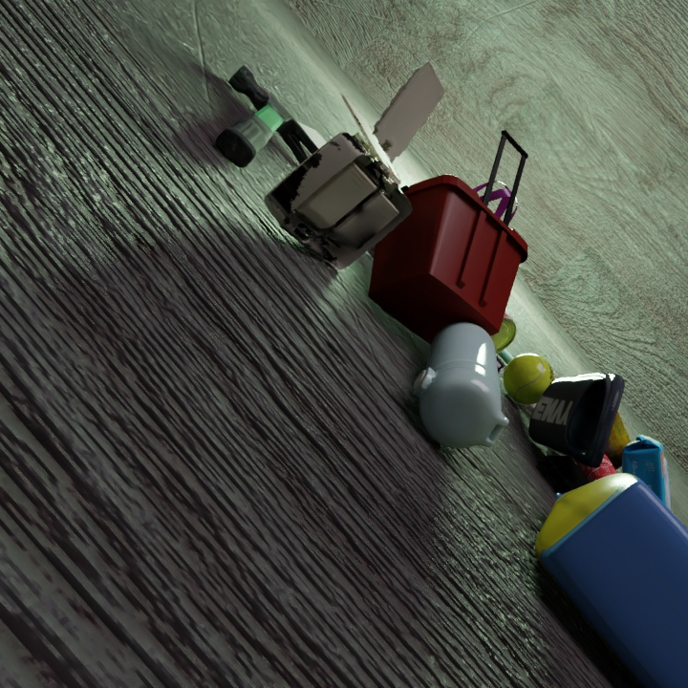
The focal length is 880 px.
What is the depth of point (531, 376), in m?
1.09
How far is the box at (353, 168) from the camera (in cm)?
77.6
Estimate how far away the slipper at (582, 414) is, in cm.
105.1
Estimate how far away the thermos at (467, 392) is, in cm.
76.2
